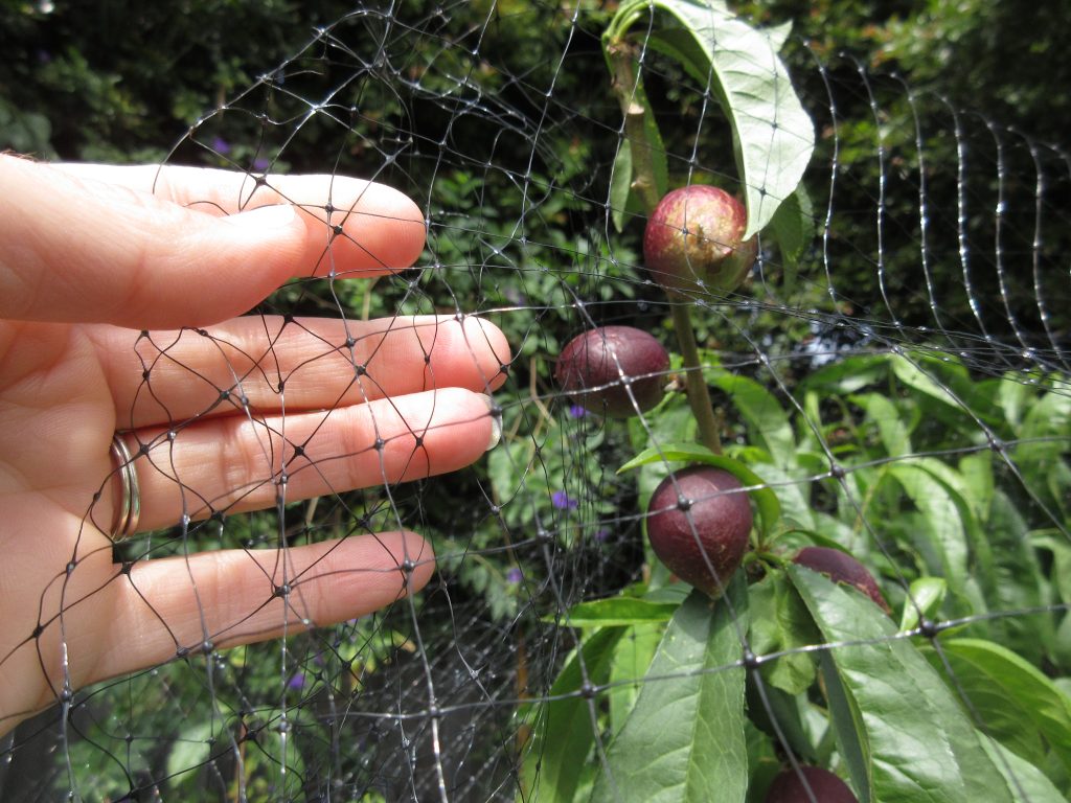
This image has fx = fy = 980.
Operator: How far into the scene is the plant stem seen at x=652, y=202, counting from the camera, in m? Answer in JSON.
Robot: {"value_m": 0.203}
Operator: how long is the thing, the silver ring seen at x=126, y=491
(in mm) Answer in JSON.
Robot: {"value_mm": 23}
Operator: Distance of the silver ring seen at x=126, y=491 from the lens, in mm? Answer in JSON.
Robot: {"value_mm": 209}
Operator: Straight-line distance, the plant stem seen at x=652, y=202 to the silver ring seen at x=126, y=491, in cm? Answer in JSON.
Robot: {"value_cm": 12.8}
